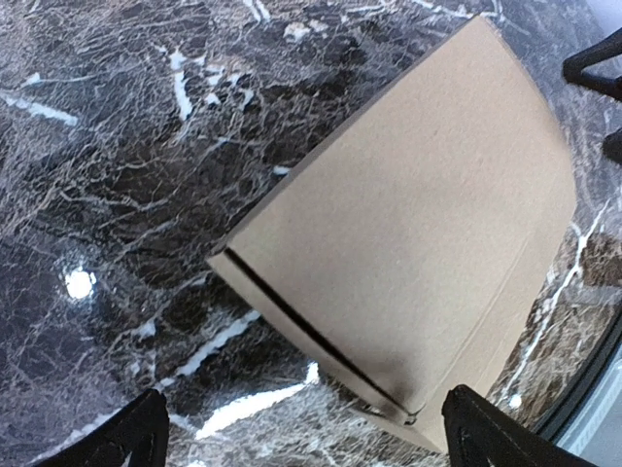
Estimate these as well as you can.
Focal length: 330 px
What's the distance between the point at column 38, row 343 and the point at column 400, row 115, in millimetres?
183
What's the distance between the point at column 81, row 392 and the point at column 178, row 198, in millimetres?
102
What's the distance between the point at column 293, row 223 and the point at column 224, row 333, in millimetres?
70
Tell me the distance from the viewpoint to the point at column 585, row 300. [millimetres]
228
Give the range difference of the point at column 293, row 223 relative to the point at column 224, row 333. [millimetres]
-42
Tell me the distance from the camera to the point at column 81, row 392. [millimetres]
118
